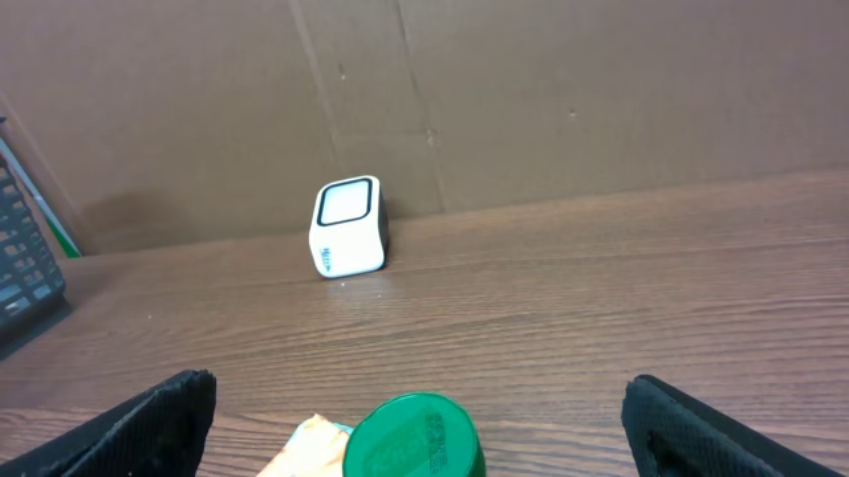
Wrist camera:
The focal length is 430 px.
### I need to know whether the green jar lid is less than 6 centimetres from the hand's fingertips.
no

